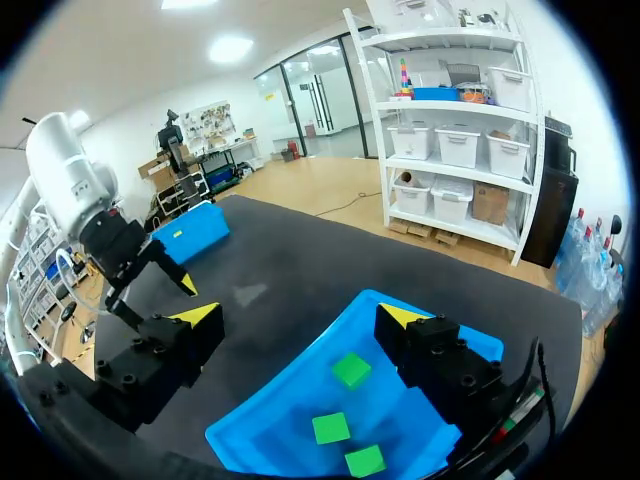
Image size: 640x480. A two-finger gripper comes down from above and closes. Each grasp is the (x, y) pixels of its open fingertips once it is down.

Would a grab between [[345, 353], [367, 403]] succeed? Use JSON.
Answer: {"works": false, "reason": "blocked"}

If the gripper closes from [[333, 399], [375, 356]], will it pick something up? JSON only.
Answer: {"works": true}

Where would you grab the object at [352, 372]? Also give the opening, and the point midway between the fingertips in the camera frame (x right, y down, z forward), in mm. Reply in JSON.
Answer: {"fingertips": [[333, 399], [376, 356]], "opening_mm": 70, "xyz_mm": [54, 159, 189]}

